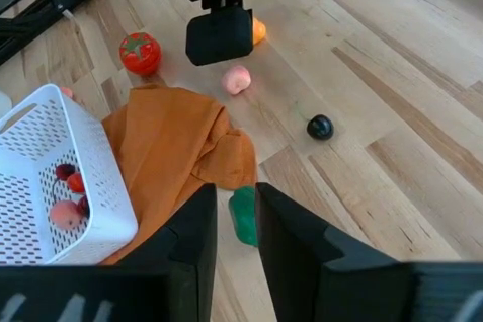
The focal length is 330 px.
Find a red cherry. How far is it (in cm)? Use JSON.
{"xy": [65, 169], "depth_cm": 40.5}
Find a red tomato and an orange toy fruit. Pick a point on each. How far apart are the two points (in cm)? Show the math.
Red tomato: at (139, 50), depth ≈ 41.9 cm
Orange toy fruit: at (65, 216), depth ≈ 37.2 cm
Difference across the image ≈ 21.5 cm
Depth difference = 41.9 - 37.2 = 4.7 cm
Total distance = √(difference across the image² + depth difference²) = √(21.5² + 4.7²) = 22.0 cm
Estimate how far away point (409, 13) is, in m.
0.34
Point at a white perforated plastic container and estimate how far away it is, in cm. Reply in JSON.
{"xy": [56, 136], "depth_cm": 42.9}
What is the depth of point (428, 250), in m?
0.25
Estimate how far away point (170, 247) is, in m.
0.06
